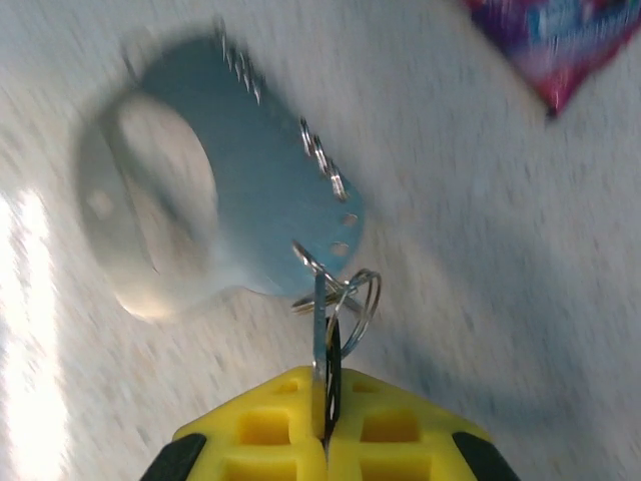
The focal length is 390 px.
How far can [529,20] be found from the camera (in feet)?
0.67

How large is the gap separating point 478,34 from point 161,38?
0.17m

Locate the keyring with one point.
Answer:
[270,200]

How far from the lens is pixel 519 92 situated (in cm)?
22.3

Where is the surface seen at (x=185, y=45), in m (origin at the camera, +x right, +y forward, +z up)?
(-0.065, 0.185, 0.094)

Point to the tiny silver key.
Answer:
(321, 331)

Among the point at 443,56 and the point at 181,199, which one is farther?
the point at 443,56

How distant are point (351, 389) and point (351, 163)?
13.1 centimetres

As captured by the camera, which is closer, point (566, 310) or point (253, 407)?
point (253, 407)

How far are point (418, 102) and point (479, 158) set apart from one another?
4.4 cm

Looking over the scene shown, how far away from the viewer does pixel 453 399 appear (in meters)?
0.18

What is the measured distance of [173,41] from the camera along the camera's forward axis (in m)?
0.18

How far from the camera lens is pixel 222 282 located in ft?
0.56

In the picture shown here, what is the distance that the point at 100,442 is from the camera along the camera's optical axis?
0.15 metres

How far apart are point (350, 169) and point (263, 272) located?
0.214ft

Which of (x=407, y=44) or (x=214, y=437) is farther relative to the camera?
(x=407, y=44)

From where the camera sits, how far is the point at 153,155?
0.17 metres

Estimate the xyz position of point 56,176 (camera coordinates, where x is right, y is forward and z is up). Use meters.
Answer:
(-0.111, 0.163, 0.028)

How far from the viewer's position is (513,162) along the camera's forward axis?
0.21m
